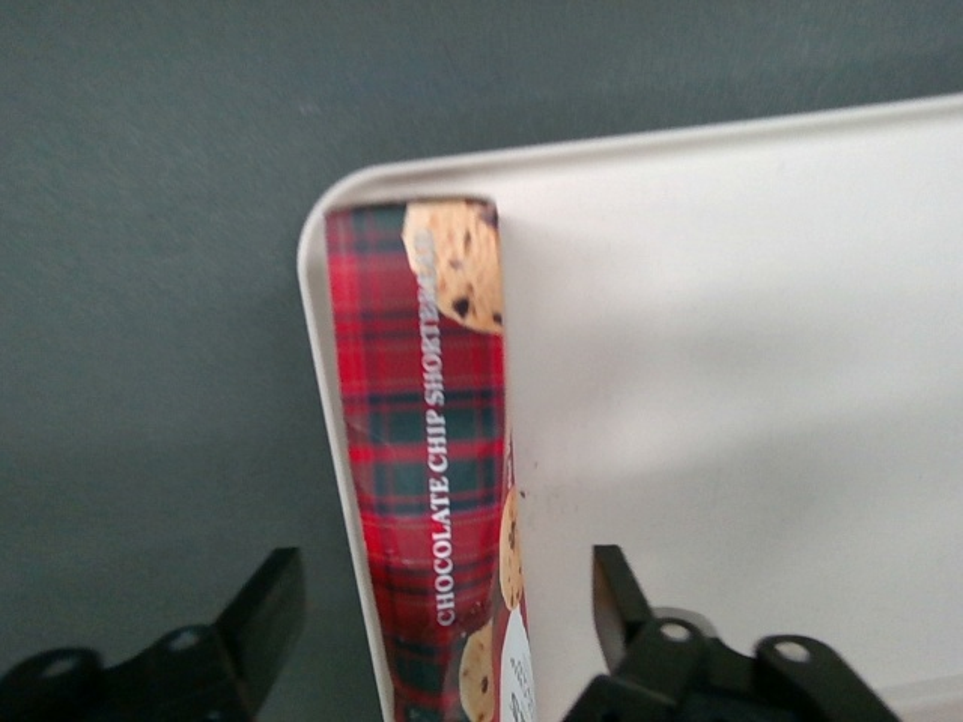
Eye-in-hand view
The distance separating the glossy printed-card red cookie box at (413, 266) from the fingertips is 0.08m.
